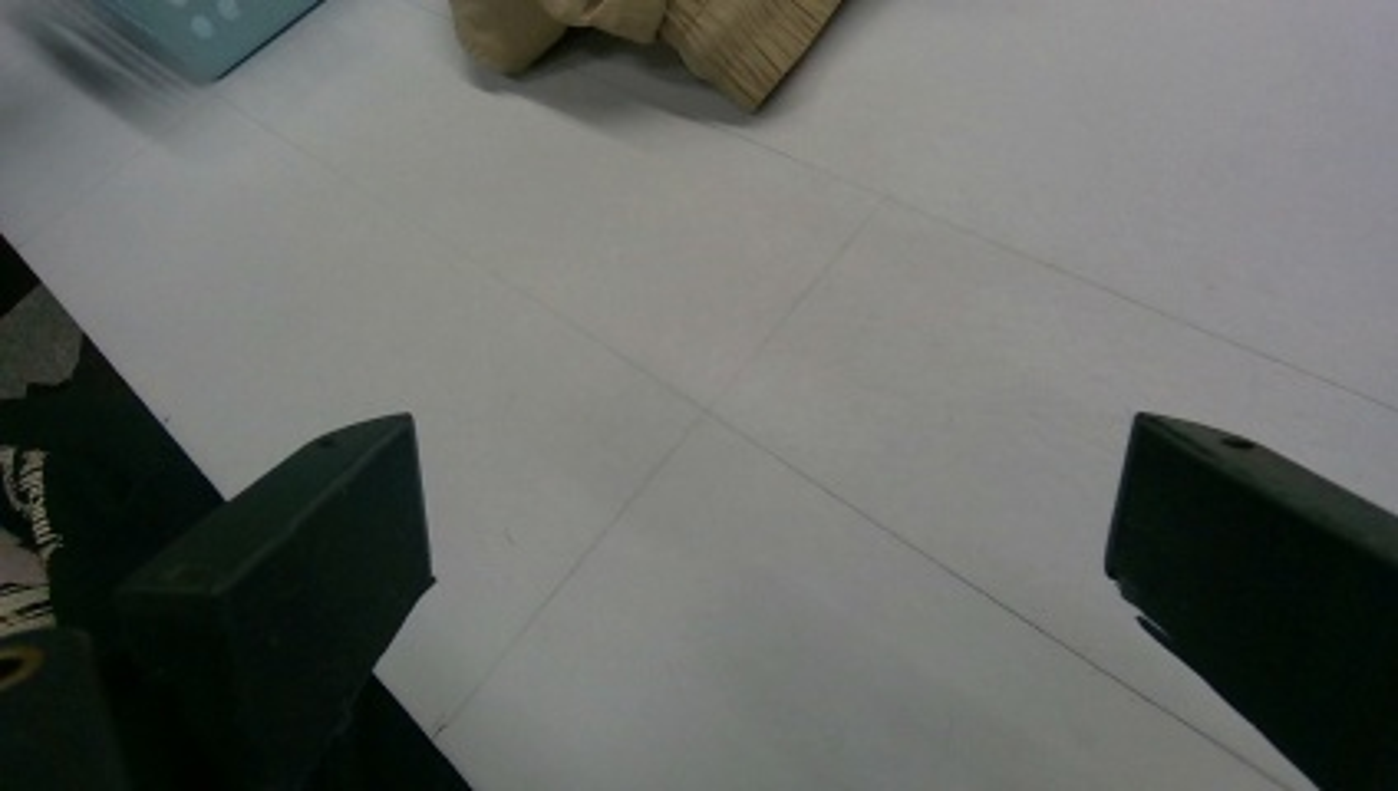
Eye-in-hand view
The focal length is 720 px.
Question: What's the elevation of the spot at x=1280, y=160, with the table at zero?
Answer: Approx. 0.000 meters

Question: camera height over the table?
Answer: Approx. 0.179 meters

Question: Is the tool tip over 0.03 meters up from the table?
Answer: Yes

